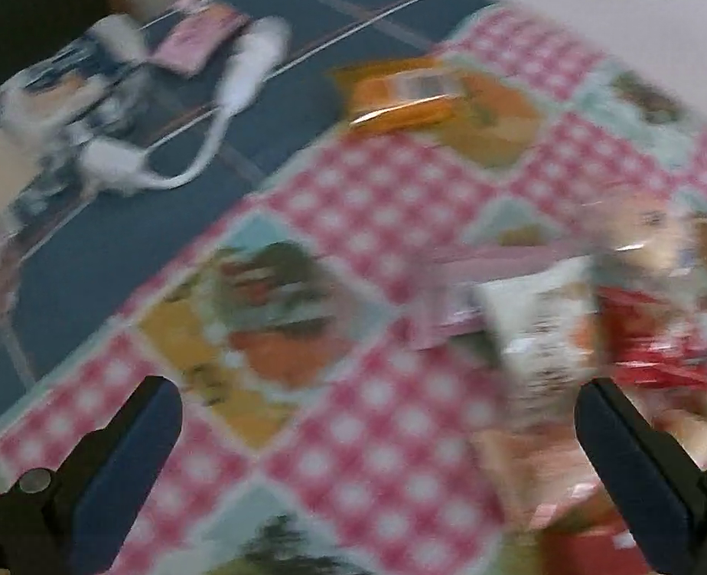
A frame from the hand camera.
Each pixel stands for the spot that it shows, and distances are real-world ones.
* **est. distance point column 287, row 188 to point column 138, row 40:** 8.6in
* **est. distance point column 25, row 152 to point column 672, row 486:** 18.3in
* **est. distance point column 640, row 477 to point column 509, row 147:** 12.3in
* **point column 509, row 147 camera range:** 13.4in
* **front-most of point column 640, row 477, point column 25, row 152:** Point column 640, row 477
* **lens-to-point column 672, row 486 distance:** 2.5in
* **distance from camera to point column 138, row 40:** 13.9in
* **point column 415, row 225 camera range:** 12.0in
